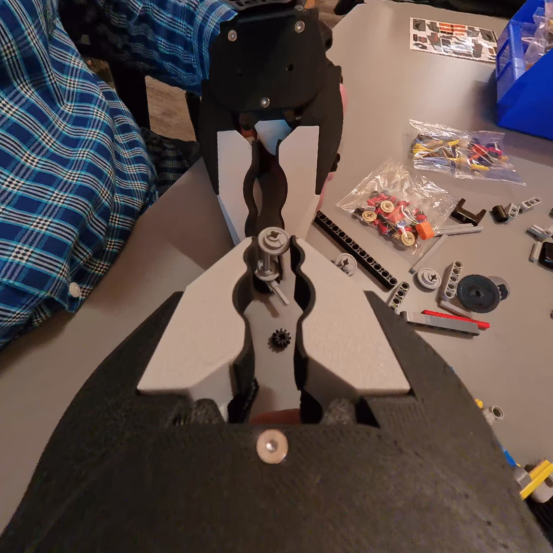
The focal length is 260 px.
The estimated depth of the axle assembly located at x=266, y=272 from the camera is 16.7 cm.
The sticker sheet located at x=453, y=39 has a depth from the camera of 45.7 cm.
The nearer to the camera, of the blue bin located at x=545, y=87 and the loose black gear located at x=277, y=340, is the loose black gear.
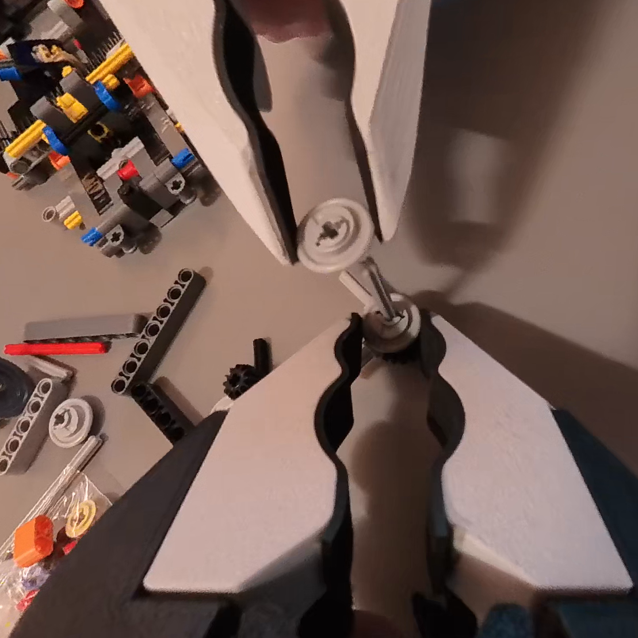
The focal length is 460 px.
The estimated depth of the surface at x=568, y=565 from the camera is 5.7 cm.
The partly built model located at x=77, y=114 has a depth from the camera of 21.9 cm.
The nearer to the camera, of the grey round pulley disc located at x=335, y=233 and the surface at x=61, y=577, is the surface at x=61, y=577.
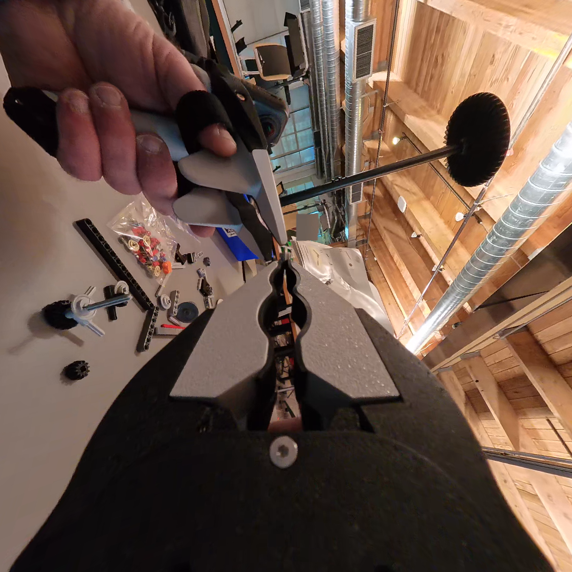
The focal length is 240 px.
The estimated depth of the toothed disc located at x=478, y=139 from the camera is 111.5 cm.
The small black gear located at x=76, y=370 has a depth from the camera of 16.6 cm.
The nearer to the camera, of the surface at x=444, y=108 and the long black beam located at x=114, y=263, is the long black beam located at x=114, y=263.
